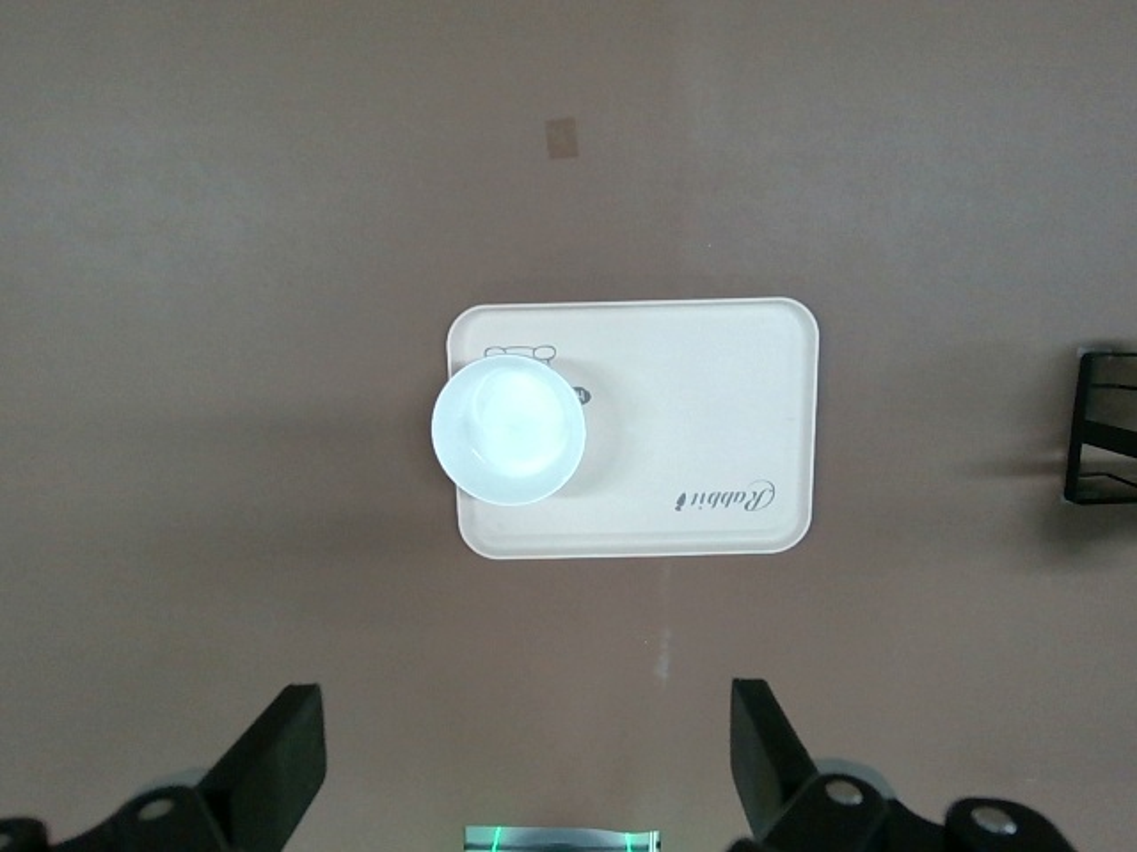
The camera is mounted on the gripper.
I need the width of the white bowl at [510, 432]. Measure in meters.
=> Around 0.120m, I'd say.
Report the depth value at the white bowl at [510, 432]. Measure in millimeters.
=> Maybe 574mm.
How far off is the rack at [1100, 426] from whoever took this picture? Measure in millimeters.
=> It's roughly 553mm from the lens.
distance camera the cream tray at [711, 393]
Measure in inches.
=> Approximately 22.9in.
